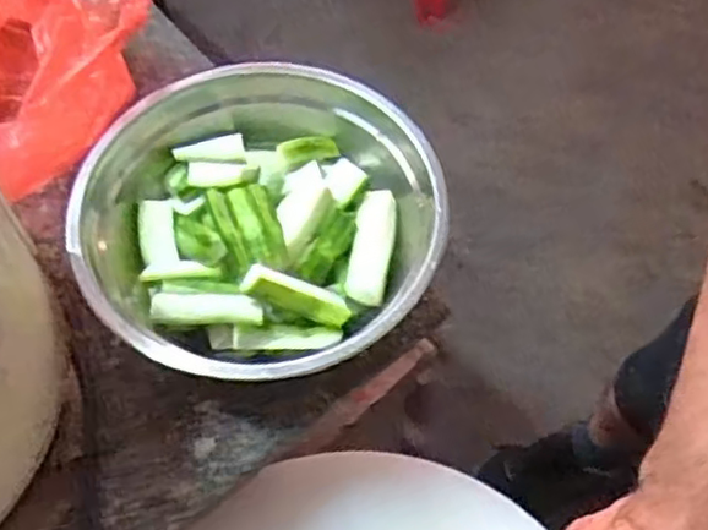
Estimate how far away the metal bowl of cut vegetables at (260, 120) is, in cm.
53.9
